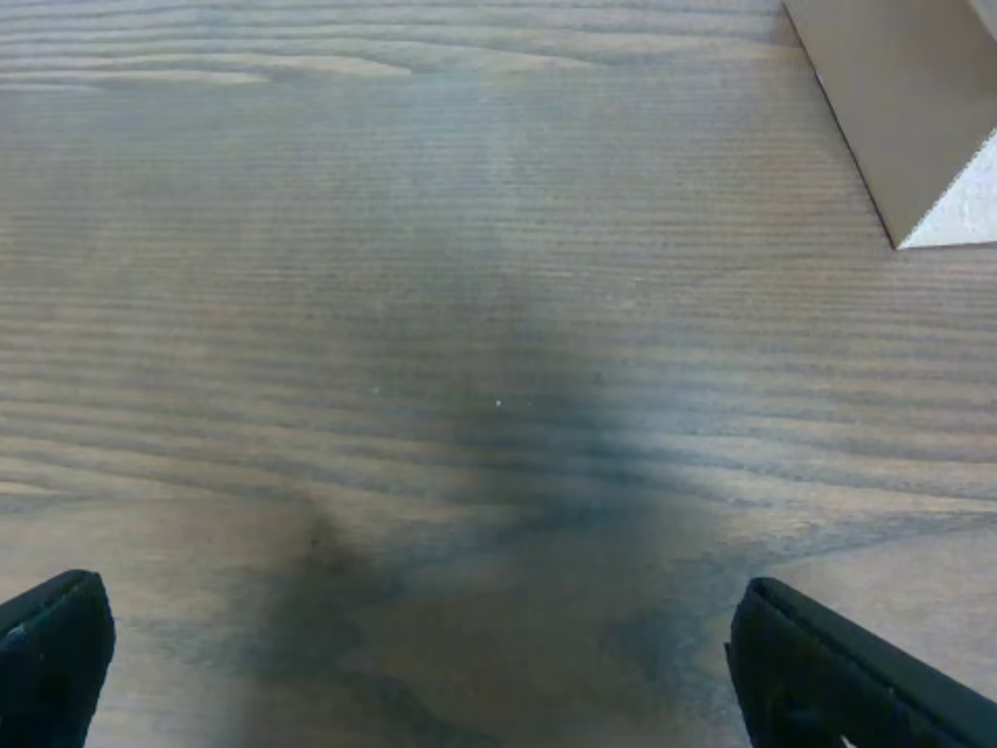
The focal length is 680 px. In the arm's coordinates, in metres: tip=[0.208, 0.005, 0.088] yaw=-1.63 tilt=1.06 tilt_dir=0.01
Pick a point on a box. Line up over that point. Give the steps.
Box: pixel (944, 71)
Where the gripper would land: (457, 712)
Error right in the picture ≈ 0.155 m
Error up in the picture ≈ 0.163 m
Picture right, in the arm's axes = (cos(yaw), sin(yaw)) = (cos(-1.63), sin(-1.63)) = (-0.059, -0.998)
Picture up, in the arm's axes = (-sin(yaw), cos(yaw)) = (0.998, -0.059)
Move = error right · picture right + error up · picture up = 0.155 · (-0.059, -0.998) + 0.163 · (0.998, -0.059) = (0.154, -0.164) m
New position = tip + move = (0.208, 0.005) + (0.154, -0.164) = (0.362, -0.159) m
Length of the move = √(0.154² + (-0.164)²) = 0.225 m
Lined up before moving (within 0.02 m)? 0.225 ≥ 0.02, so no
